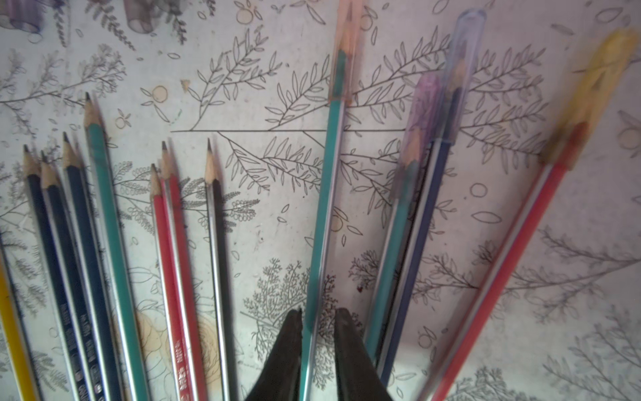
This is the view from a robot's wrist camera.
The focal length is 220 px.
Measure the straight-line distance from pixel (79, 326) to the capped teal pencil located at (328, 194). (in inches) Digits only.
6.2
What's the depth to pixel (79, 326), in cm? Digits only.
12.6
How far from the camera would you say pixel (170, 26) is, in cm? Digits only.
11.2
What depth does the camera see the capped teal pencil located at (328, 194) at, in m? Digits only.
0.102
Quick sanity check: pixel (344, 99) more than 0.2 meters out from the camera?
No
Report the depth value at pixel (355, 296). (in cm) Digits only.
10.7
